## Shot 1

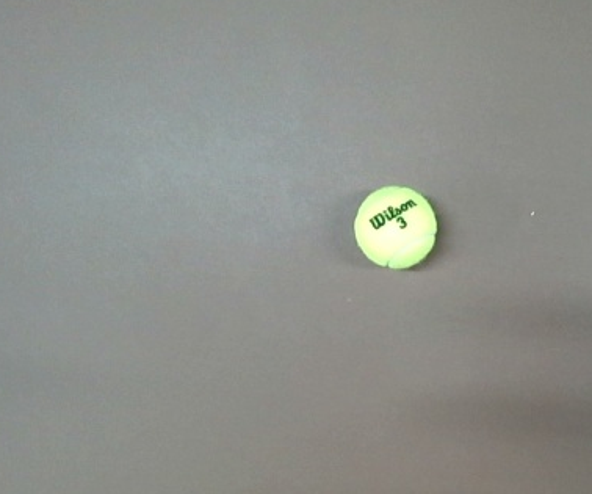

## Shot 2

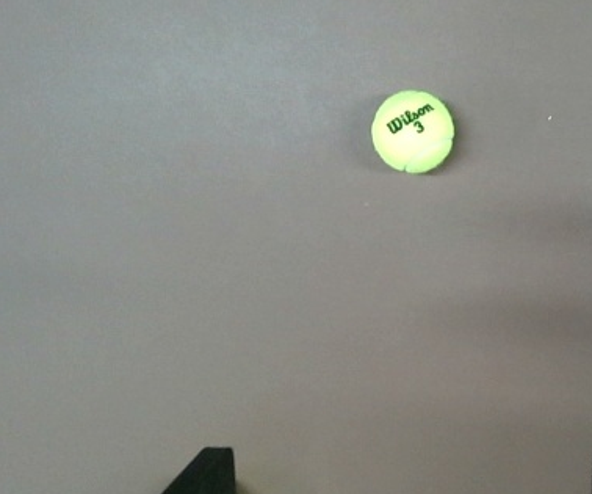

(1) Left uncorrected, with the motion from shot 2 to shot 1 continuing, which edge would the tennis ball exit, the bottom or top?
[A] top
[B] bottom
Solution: [B] bottom
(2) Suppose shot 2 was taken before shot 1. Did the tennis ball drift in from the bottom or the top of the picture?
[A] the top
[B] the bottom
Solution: [A] the top
